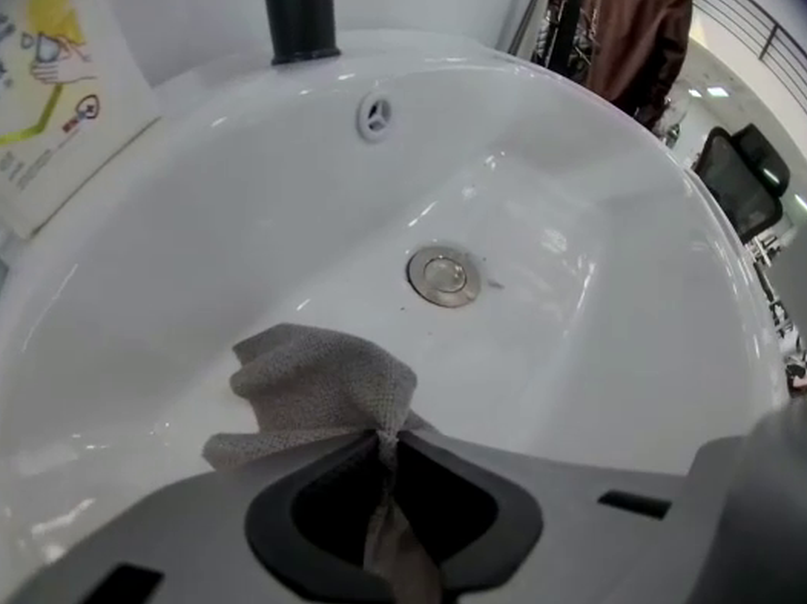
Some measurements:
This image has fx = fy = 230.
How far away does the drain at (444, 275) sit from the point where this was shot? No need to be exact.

Maybe 181 mm.

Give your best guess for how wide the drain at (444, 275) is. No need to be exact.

Just about 60 mm.

